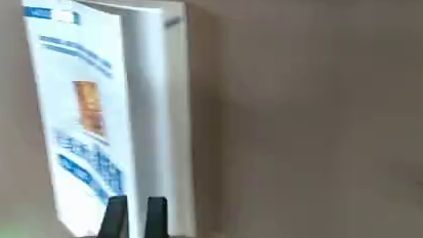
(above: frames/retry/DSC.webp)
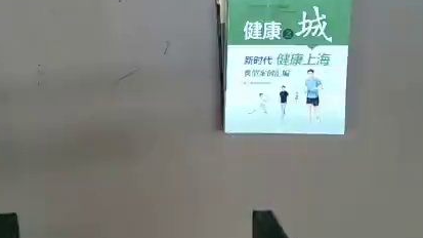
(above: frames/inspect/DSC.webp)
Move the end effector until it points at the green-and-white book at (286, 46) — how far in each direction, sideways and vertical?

Right: 18.1 centimetres, up: 4.7 centimetres.

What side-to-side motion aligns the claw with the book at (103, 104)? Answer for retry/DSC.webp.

Left: 3.3 centimetres.

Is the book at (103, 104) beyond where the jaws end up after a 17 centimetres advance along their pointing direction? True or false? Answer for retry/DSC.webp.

False.

